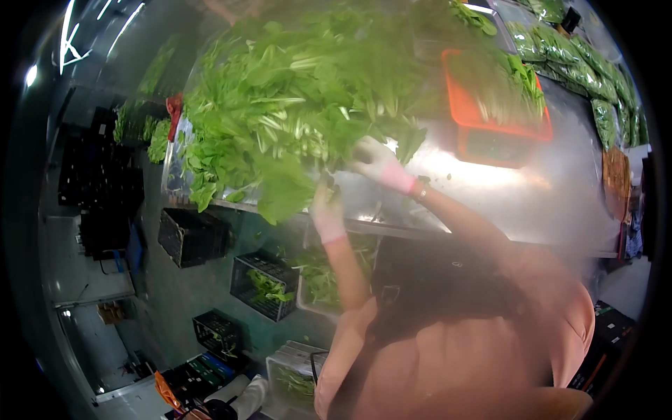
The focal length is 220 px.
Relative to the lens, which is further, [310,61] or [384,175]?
[310,61]

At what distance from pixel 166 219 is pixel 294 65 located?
1.474 metres

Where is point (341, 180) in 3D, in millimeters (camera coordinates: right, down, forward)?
(41, -74, 609)

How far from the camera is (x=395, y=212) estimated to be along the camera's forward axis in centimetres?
53.0

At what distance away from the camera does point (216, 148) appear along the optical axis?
589 millimetres

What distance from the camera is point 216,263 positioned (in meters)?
1.642

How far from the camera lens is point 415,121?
1.664ft

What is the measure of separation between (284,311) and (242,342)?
29.39 inches

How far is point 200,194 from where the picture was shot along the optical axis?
0.710 meters

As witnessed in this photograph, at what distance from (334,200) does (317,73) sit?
0.330m

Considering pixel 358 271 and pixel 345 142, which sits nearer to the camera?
pixel 345 142

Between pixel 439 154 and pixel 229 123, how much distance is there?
1.912 feet

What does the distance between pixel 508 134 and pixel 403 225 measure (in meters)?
0.364

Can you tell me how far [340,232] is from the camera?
44.4cm

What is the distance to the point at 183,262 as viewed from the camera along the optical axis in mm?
1238

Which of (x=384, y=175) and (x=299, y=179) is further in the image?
(x=299, y=179)

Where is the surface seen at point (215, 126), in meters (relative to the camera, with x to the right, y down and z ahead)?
(-0.315, -0.226, 0.519)

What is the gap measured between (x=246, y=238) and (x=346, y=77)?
4.518 ft

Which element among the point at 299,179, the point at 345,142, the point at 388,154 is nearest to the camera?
the point at 345,142

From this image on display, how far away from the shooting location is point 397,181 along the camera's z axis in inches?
14.80

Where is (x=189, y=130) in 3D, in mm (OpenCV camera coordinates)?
(-675, -370, 849)

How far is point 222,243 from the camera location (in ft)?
5.186

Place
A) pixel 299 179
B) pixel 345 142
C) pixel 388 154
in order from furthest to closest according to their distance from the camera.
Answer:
pixel 299 179 → pixel 388 154 → pixel 345 142
